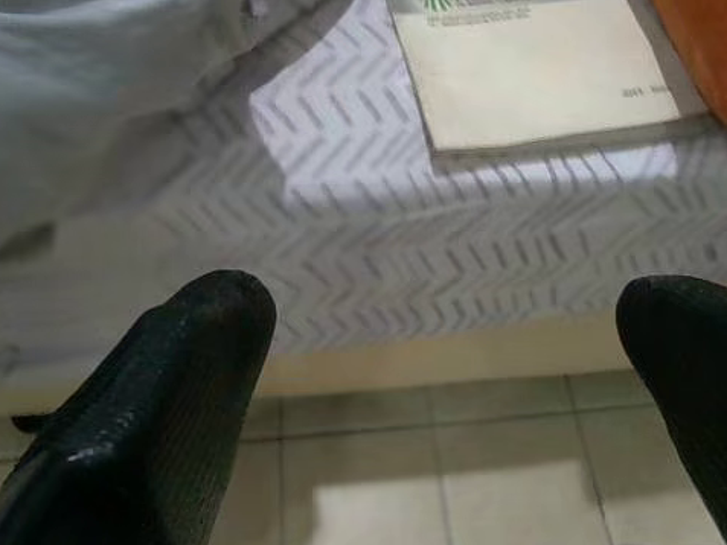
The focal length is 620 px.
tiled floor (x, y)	425,486
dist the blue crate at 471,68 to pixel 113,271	Not in the image
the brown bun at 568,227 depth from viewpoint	No brown bun visible
